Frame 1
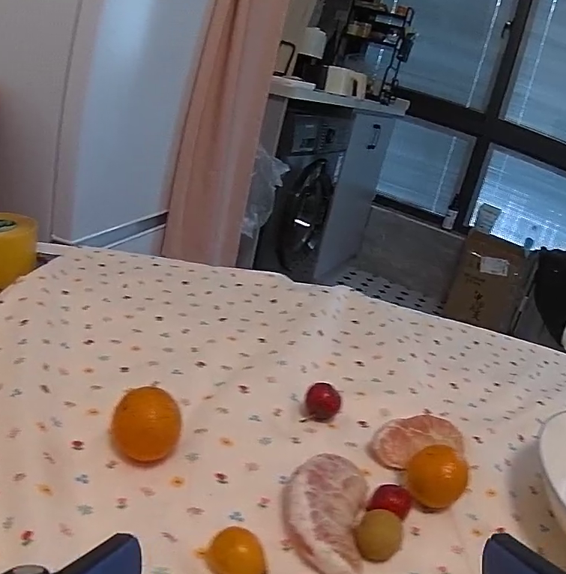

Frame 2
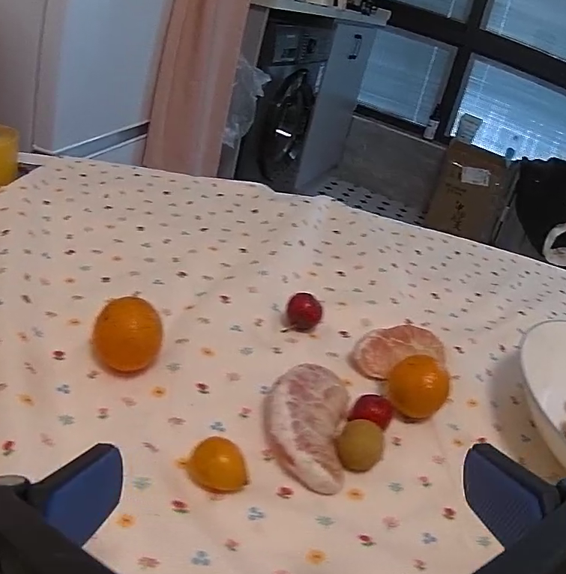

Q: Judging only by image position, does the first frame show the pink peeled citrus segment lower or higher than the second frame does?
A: lower
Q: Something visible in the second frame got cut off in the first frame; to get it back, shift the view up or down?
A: down
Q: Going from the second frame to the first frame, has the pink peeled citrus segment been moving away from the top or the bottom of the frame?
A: the top
